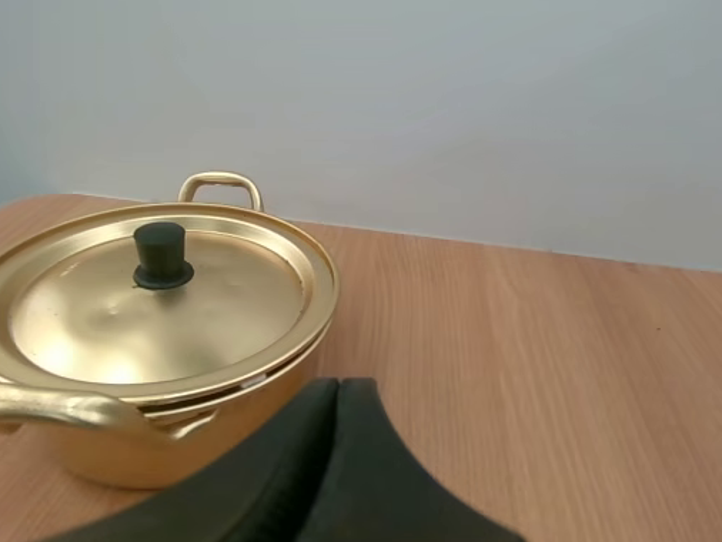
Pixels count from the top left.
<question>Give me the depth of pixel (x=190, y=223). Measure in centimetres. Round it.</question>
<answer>33 cm.</answer>
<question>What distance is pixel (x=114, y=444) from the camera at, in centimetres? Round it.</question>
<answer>22 cm.</answer>
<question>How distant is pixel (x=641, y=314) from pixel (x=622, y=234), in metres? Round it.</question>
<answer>0.09 m.</answer>
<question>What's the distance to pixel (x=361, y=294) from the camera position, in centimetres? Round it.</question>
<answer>41 cm.</answer>
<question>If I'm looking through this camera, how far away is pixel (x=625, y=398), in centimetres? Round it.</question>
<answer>33 cm.</answer>
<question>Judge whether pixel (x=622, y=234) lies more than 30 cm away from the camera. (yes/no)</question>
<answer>Yes.</answer>
